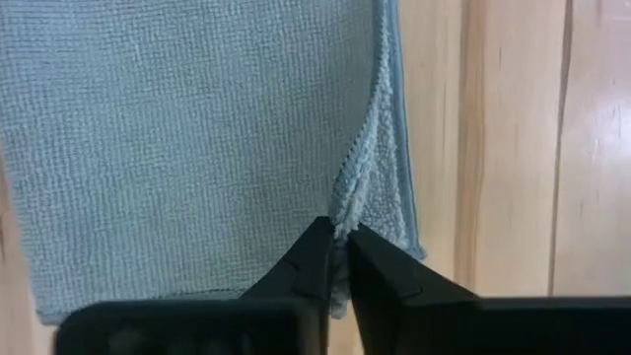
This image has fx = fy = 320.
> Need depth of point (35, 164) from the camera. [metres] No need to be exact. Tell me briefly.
Roughly 0.12 m from the viewpoint.
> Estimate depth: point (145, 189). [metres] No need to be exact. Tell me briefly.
0.12 m, roughly.
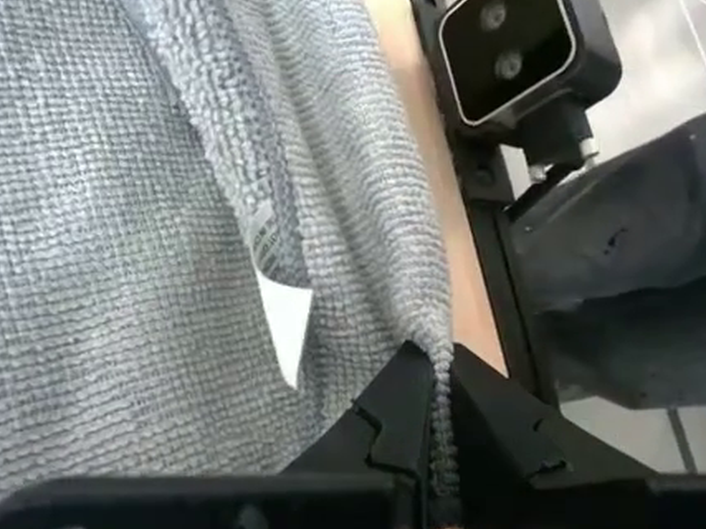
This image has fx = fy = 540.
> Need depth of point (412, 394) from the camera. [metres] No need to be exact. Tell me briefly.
Roughly 0.08 m from the viewpoint.
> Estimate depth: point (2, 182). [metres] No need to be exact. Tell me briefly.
0.10 m, roughly.
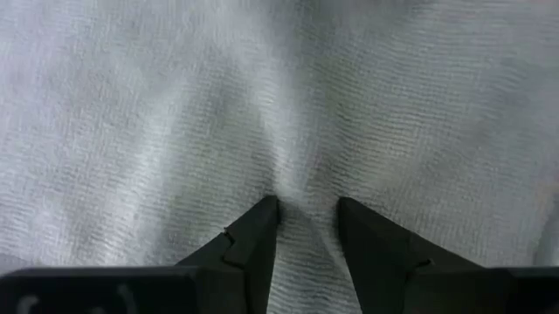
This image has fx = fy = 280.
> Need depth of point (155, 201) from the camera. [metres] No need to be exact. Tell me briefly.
Roughly 0.10 m from the viewpoint.
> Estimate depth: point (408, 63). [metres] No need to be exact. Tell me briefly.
0.11 m, roughly.
